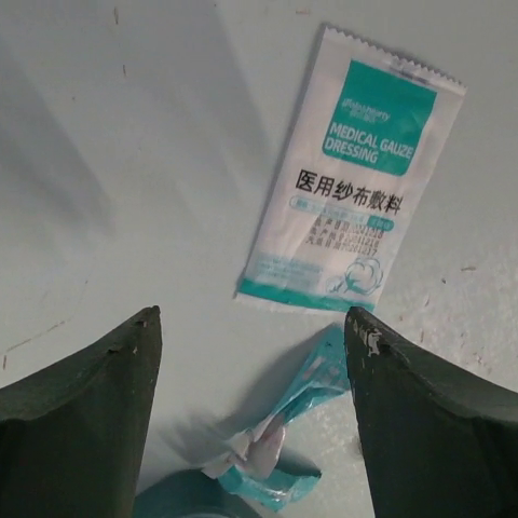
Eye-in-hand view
Does reaching the gauze packet seen at x=381, y=103 mean moving the hand left or right? Reply in plain English. Answer: It's right for the gauze packet seen at x=381, y=103.
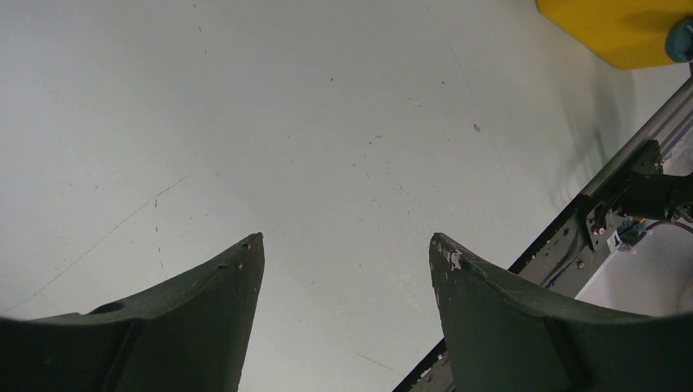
Does reaching the yellow case seen at x=622, y=28 mean moving the hand left or right? Reply in plain English. Answer: It's right for the yellow case seen at x=622, y=28.
